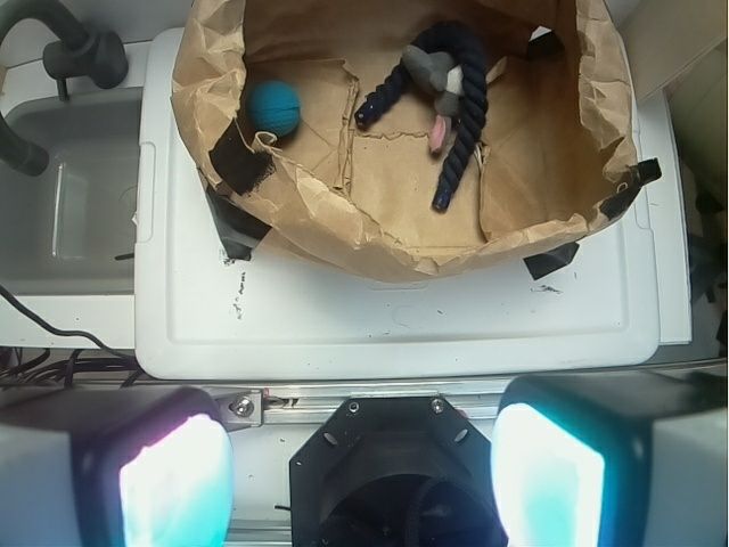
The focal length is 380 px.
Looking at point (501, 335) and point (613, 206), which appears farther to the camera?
point (501, 335)

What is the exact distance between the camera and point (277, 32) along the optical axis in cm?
28.4

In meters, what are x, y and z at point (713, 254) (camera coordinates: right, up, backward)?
(0.327, 0.022, -0.302)

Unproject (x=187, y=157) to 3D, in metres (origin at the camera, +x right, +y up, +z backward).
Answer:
(-0.133, 0.101, -0.309)

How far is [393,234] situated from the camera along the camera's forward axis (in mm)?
293

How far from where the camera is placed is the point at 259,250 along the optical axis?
0.980ft

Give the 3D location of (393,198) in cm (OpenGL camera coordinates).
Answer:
(3.7, 6.3, -29.7)

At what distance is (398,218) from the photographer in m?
0.295

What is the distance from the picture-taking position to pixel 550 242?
0.174m

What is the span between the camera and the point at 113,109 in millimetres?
339

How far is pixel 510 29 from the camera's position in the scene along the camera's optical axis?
11.10 inches

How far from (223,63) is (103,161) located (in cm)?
25.2

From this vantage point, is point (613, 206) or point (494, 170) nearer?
point (613, 206)

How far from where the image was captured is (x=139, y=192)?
30.9 centimetres

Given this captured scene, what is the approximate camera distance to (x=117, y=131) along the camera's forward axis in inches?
14.00

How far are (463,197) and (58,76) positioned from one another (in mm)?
369

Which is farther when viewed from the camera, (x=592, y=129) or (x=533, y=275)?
(x=533, y=275)

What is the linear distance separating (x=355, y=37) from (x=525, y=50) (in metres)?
0.138

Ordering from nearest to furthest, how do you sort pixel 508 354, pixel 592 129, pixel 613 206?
pixel 613 206 → pixel 592 129 → pixel 508 354

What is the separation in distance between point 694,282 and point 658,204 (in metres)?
0.073

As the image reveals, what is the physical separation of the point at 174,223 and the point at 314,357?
15.7 centimetres

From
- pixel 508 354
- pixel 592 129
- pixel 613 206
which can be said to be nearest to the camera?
pixel 613 206

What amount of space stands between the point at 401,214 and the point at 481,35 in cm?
16.0
